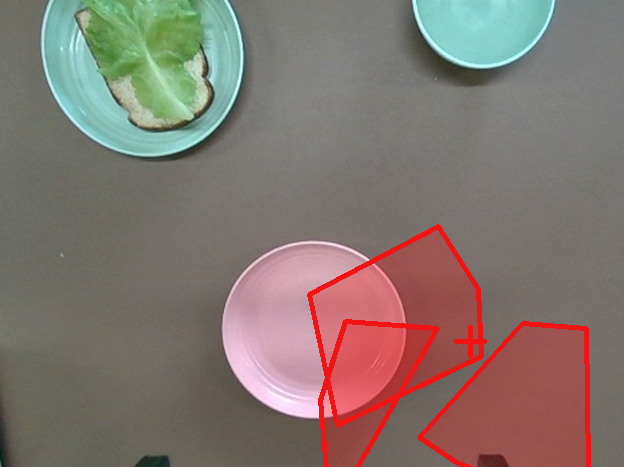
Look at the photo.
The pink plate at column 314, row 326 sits 58.2cm from the camera.
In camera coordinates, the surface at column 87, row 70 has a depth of 56.5cm.
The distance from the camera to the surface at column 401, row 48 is 54.7cm.
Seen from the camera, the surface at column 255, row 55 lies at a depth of 56.1cm.
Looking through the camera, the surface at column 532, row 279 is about 55.7cm away.
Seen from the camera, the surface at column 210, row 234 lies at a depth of 58.3cm.
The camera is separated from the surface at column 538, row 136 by 54.3cm.
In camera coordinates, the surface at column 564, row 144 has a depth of 54.1cm.
